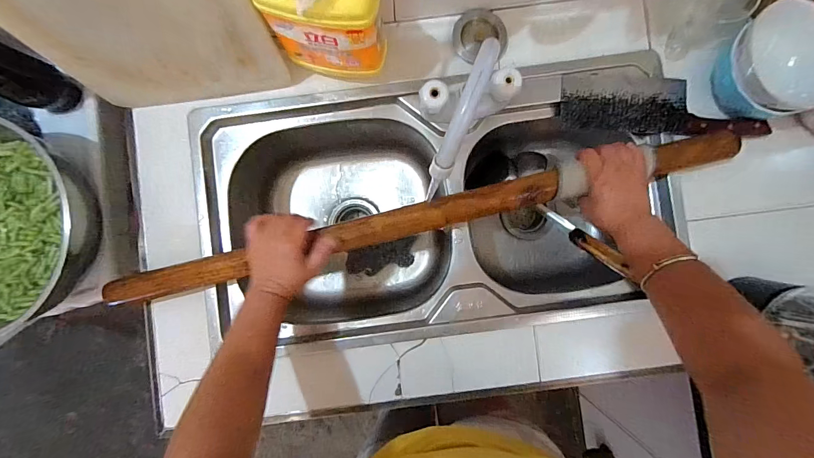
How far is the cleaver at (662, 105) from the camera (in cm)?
56.1
